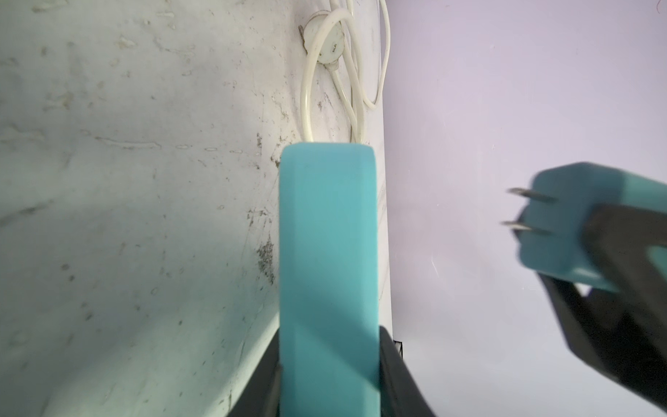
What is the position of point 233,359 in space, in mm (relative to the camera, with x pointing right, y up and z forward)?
(-55, -77, 135)

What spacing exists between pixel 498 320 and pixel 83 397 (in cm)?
61.2

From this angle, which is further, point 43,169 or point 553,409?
point 553,409

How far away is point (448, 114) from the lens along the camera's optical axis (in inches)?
18.71

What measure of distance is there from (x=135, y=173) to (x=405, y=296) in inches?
22.22

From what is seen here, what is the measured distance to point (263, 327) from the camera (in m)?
0.158

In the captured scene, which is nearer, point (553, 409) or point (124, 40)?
point (124, 40)

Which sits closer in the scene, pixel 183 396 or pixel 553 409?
pixel 183 396

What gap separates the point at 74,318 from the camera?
78 mm

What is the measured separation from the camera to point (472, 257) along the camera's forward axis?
501 millimetres

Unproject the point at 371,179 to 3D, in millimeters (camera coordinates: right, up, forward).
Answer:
(12, 8, 74)

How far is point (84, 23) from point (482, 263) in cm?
58.7

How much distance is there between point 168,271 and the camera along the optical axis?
0.104 meters

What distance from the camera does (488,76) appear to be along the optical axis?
44.3cm

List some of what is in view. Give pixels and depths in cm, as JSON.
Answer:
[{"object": "teal plug", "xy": [555, 221], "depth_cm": 9.8}, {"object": "socket strip", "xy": [334, 47], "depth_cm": 20.0}]

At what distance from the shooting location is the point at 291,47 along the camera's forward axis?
0.607 ft

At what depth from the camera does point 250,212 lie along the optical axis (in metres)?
0.147

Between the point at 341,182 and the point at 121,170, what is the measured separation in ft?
0.267
